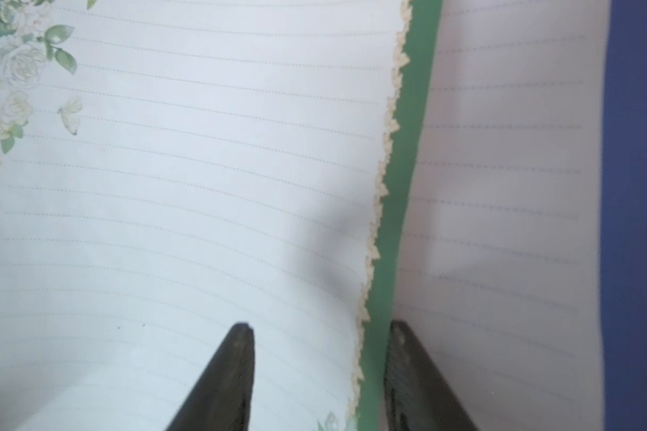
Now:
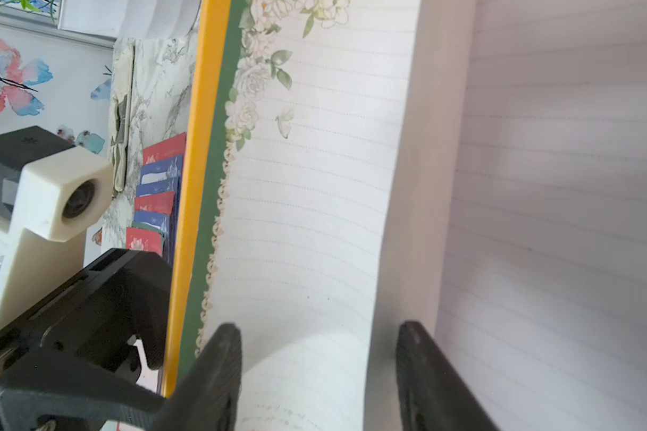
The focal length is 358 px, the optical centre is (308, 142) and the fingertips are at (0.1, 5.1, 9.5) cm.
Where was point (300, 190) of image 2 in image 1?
[100, 198]
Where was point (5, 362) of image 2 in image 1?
out of view
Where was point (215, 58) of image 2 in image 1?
out of view
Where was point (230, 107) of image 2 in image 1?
out of view
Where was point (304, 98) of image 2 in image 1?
[95, 83]
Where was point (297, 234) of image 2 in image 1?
[101, 253]
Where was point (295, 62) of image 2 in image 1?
[79, 40]
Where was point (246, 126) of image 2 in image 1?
[15, 121]
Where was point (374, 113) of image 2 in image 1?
[190, 100]
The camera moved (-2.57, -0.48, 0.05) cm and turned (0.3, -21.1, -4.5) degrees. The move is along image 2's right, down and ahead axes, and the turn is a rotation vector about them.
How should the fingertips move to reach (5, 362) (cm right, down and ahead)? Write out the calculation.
Same point in image 1: out of view, so can't triangulate
Estimated depth ≈ 14.4 cm
Right of the camera ≈ -12.3 cm
Down from the camera ≈ 8.3 cm
Offset = (right, down, depth) − fingertips = (-12.3, 8.3, 14.4) − (0.1, 5.1, 9.5) = (-12.4, 3.2, 4.9) cm
If I closed now, would that point be between the fingertips? no
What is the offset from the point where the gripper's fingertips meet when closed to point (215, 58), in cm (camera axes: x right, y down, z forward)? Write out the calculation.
Same point in image 1: out of view, so can't triangulate
Estimated depth ≈ 15.3 cm
Right of the camera ≈ -4.0 cm
Down from the camera ≈ -3.4 cm
Offset = (right, down, depth) − fingertips = (-4.0, -3.4, 15.3) − (0.1, 5.1, 9.5) = (-4.1, -8.5, 5.8) cm
If I closed now, would that point be between the fingertips? no
